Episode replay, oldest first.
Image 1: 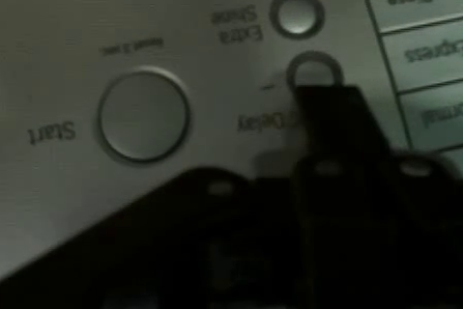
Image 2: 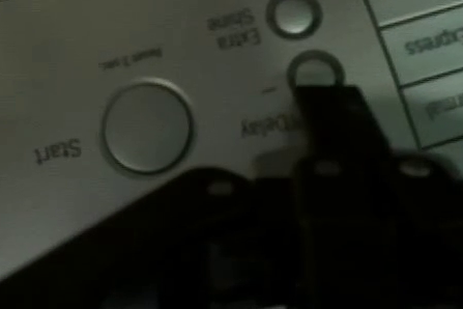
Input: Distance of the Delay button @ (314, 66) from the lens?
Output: 18.0 cm
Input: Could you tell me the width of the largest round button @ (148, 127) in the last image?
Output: 2.2 cm
